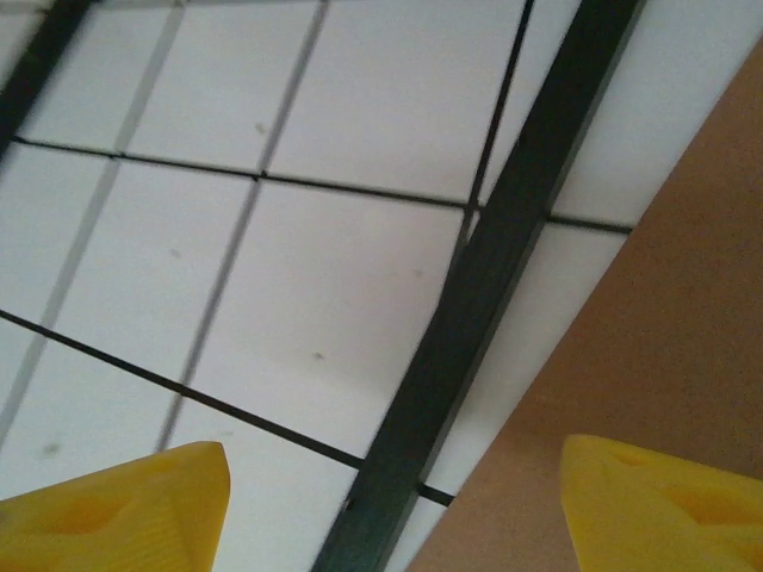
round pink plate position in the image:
no round pink plate visible
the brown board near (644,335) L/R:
right
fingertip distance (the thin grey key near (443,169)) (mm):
not visible
